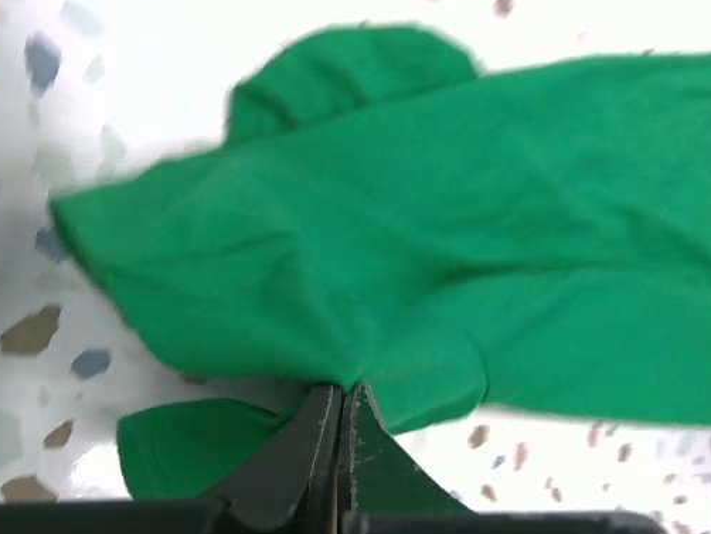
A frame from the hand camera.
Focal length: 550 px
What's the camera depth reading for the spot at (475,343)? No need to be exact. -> It's about 29 cm away.
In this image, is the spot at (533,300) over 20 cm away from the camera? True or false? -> True
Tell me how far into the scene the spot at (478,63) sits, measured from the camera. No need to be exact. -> It's about 34 cm away.
